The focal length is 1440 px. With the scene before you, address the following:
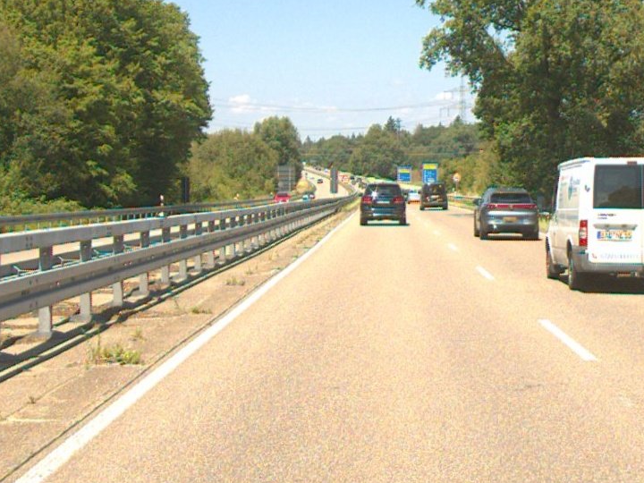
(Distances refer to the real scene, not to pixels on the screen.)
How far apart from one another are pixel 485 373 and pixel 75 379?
341cm

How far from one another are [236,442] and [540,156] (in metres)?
66.6

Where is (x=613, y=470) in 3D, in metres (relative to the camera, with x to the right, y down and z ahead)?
(1.64, 1.22, 8.09)

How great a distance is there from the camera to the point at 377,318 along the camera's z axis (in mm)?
17814

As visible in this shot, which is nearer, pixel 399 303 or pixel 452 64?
pixel 399 303

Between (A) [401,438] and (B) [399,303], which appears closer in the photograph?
(A) [401,438]

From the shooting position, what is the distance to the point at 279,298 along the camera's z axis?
21408mm

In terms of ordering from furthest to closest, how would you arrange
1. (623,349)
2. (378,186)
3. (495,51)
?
(495,51)
(378,186)
(623,349)

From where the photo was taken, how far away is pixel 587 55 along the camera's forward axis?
7014cm

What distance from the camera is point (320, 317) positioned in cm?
1789

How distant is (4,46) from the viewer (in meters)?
76.1

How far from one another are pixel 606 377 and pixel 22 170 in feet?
215

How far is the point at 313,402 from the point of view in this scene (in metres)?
10.7

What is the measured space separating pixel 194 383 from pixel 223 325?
212 inches

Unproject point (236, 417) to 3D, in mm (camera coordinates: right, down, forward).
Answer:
(-575, 1133, 9963)

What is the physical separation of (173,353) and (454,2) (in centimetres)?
6227

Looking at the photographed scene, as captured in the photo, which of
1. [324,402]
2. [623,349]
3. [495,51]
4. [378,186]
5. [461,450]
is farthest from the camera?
[495,51]

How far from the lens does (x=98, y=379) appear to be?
39.5 ft

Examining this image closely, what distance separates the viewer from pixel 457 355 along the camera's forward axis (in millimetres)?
13646

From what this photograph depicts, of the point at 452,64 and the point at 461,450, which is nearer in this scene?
the point at 461,450

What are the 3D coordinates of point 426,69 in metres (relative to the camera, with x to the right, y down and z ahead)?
(5.70, -9.01, 78.71)

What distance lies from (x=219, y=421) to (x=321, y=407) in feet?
2.87

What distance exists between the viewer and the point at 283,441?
9030 millimetres
